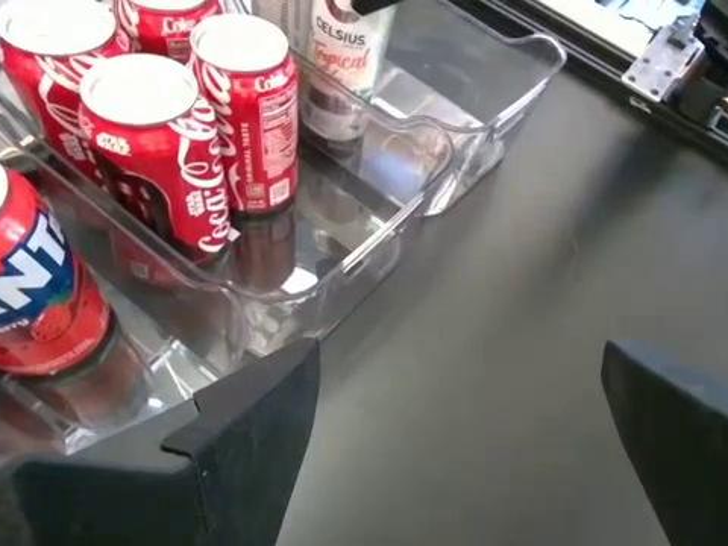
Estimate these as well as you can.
- Depth of the spot at pixel column 574, row 505 from the viewer?
- Roughly 0.302 m.
- Depth of the spot at pixel column 611, row 458 from the viewer?
- Roughly 0.321 m.
- Depth of the spot at pixel column 240, row 244 from the viewer?
- Roughly 0.378 m.
- Depth of the spot at pixel column 249, row 235 from the viewer?
- Roughly 0.383 m.
